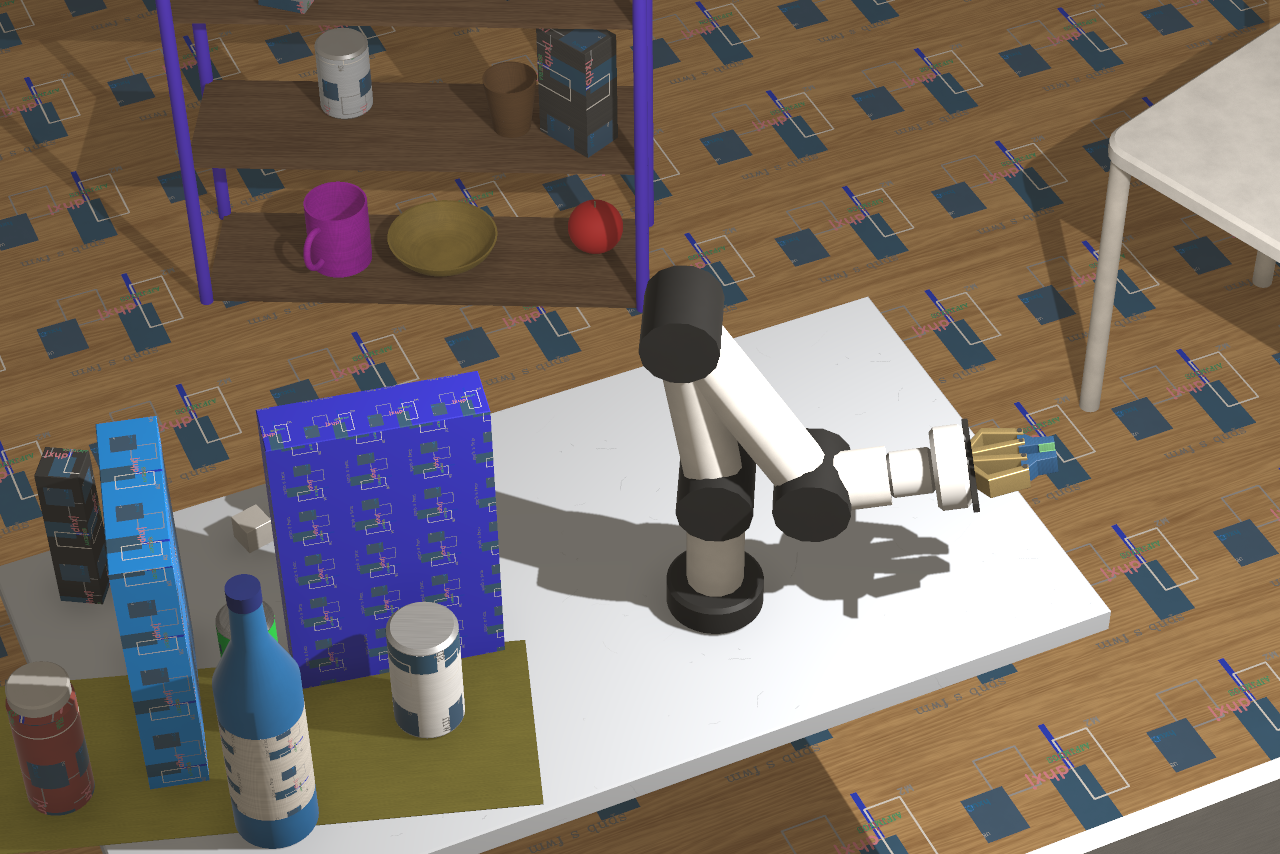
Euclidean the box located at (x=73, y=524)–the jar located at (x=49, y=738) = 0.27 m
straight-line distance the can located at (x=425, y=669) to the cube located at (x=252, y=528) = 0.32 m
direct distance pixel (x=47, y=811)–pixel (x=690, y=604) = 0.63 m
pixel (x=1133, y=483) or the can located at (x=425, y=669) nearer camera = the can located at (x=425, y=669)
